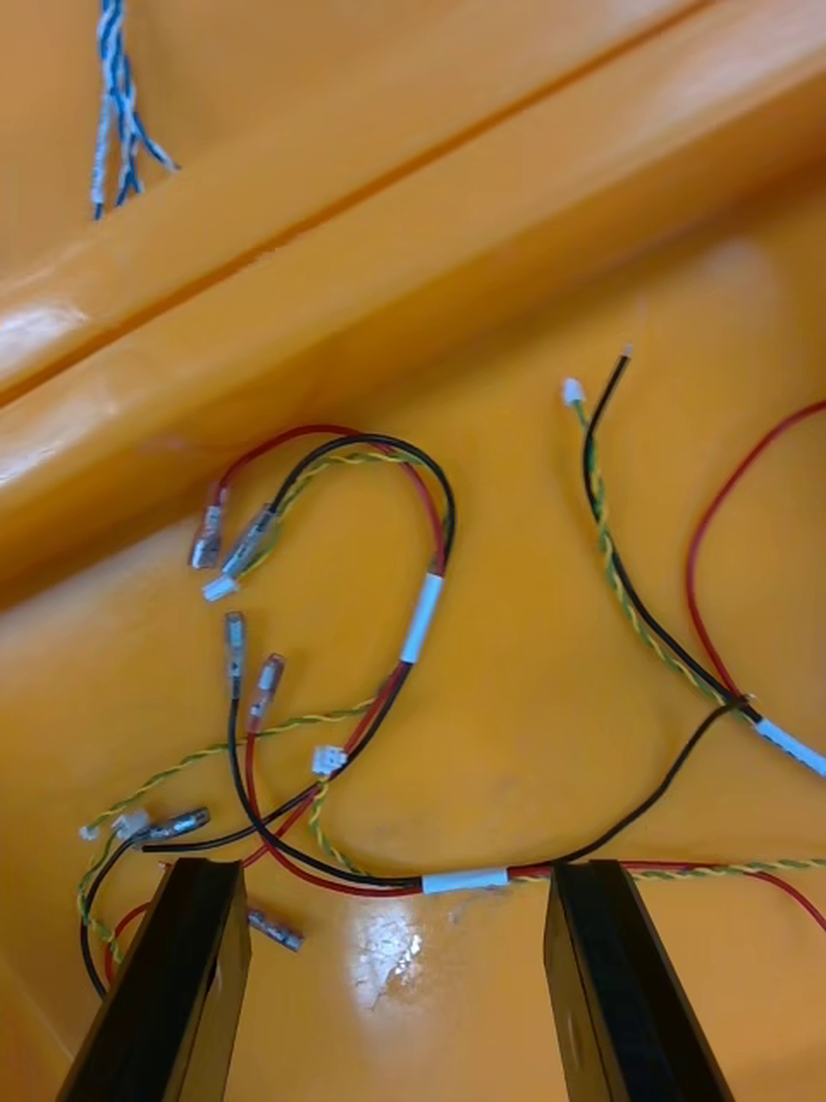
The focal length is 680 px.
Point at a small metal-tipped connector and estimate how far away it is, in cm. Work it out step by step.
Pixel: (207, 541)
Edges: (203, 568), (210, 504)
Apparent size = sqrt((210 - 203)^2 + (568 - 504)^2) = 64 px
Actual size ≈ 1.6 cm
Depth = focal length * actual size / apparent size = 680 * 1.6 / 64 = 17.0 cm
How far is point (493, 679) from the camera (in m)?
0.179
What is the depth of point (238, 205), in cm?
10.0
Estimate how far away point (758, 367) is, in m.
0.161
